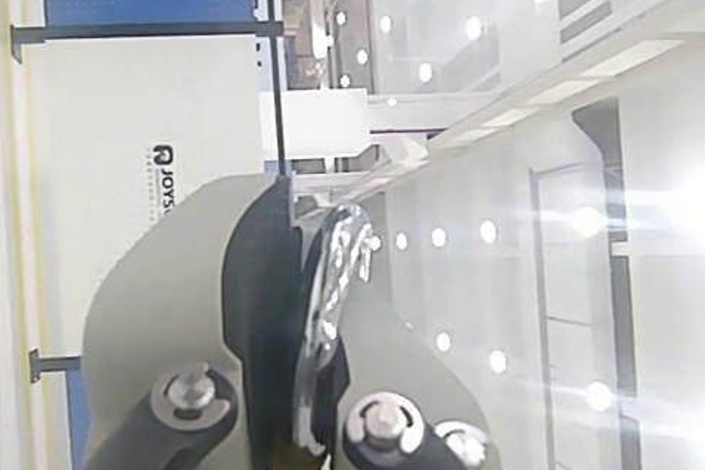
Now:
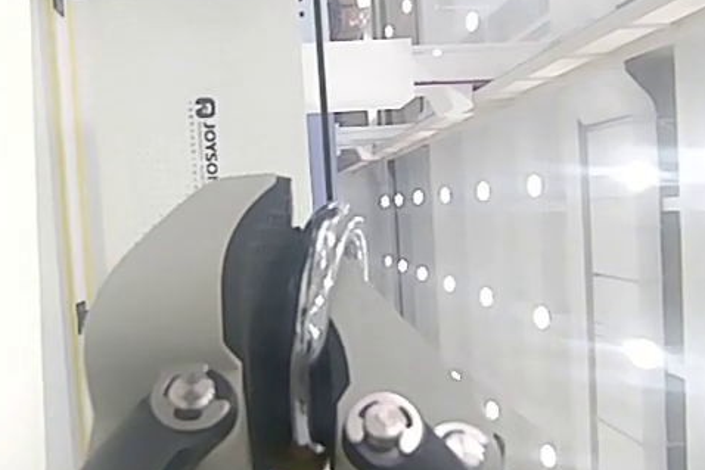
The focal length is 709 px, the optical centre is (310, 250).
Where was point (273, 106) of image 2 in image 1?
[230, 153]
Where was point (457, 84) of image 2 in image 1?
[412, 133]
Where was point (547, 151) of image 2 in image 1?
[500, 197]
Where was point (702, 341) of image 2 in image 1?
[654, 382]
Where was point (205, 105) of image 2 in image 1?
[163, 152]
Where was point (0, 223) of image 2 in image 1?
out of view
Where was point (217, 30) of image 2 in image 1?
[176, 78]
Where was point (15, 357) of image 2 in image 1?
out of view
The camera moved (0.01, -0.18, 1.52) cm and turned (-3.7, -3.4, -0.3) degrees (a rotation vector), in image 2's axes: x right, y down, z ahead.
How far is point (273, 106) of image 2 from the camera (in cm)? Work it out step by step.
Match in image 1: (230, 153)
Lens distortion: small
Corrected for the turn = (230, 153) rotated by (3.7, 3.4, 0.3) degrees = (272, 106)
Shift in x = 272 − 273 = -1 px, too small to triangulate
Depth by eye ≈ 308.6 cm
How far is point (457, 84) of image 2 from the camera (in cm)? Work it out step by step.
Match in image 1: (412, 133)
Lens distortion: small
Corrected for the turn = (412, 133) rotated by (3.7, 3.4, 0.3) degrees = (458, 85)
Shift in x = 458 − 457 = 1 px, too small to triangulate
Depth by eye ≈ 643.5 cm
